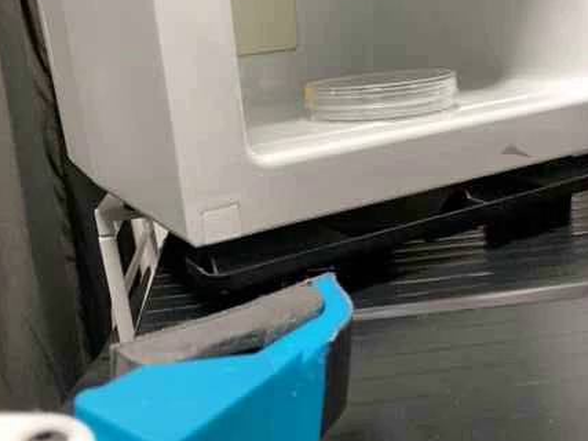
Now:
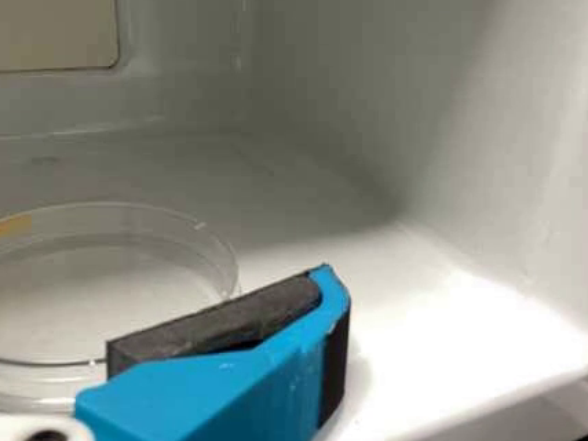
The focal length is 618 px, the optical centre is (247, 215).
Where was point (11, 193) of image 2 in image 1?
[271, 101]
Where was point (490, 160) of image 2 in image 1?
[552, 17]
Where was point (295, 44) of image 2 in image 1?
[414, 12]
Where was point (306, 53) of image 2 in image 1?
[423, 13]
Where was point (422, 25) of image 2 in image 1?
out of view
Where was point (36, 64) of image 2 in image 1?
[260, 45]
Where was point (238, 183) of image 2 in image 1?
hidden
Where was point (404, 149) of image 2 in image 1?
[500, 37]
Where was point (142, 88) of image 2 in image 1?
[317, 58]
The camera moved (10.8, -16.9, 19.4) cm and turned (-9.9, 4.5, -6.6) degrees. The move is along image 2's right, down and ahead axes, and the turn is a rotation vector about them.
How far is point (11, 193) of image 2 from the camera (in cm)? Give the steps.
Same point in image 1: (271, 101)
Lens distortion: small
Corrected for the turn = (271, 101) rotated by (9.9, -4.5, 6.6) degrees = (242, -13)
Parallax in x = 242 − 11 = 231 px
Pixels from centre = 242 − 247 = -5 px
Depth = (focal length × move right − pixels from centre × move ahead) / parallax = (618 × 10.8 − (-5) × 19.4) / 231 = (6674.4 − (-97)) / 231 = 6771.4 / 231 = 29.3 cm
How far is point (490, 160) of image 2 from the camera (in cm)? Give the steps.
Same point in image 1: (552, 17)
Lens distortion: small
Corrected for the turn = (552, 17) rotated by (9.9, -4.5, 6.6) degrees = (539, -62)
Parallax in y = -62 − 160 = -222 px
Pixels from centre = -62 − 215 = -277 px
Depth = (focal length × move down − pixels from centre × move ahead) / parallax = (618 × (-16.9) − (-277) × 19.4) / (-222) = (-10444.2 − (-5373.8)) / (-222) = -5070.4 / (-222) = 22.8 cm
